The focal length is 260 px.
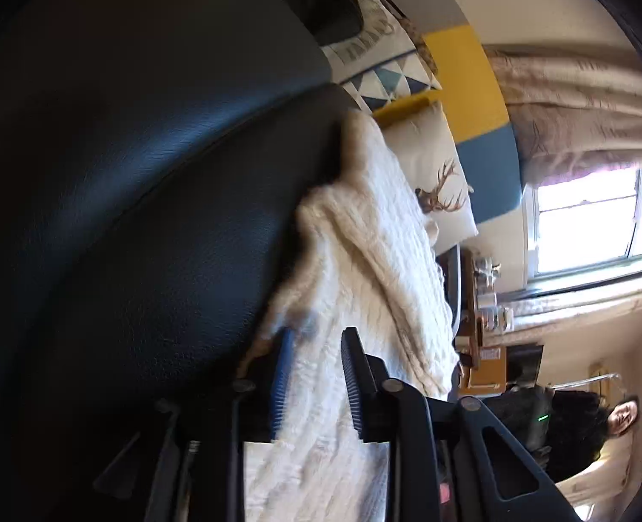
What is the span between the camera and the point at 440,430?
2.57 inches

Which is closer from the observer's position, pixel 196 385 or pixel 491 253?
pixel 196 385

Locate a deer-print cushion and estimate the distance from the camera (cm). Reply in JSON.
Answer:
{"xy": [437, 176], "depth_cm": 65.8}

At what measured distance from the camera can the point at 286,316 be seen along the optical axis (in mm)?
115

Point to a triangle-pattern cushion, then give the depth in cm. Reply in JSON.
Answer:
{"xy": [385, 78], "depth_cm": 50.5}

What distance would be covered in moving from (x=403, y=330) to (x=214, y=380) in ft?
0.537

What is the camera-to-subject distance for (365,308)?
173 mm

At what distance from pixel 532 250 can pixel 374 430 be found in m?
1.581

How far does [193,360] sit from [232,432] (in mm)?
39

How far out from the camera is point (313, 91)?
0.213 metres

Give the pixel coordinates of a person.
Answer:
(573, 423)

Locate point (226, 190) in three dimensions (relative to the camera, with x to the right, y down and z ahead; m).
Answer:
(-0.043, -0.033, 0.113)

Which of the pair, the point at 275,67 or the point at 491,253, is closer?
the point at 275,67

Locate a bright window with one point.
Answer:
(590, 222)

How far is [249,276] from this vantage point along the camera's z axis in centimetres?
11.2

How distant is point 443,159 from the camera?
2.086 ft

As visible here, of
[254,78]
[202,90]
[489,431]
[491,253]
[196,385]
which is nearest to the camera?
[489,431]

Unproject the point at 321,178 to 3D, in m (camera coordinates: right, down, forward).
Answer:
(0.000, -0.057, 0.176)

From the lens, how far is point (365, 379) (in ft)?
0.277

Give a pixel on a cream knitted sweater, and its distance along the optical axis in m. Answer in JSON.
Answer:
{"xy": [372, 257], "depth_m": 0.158}

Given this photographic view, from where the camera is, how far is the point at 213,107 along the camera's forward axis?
11.9 centimetres

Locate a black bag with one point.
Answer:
(326, 10)

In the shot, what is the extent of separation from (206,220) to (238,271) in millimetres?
25
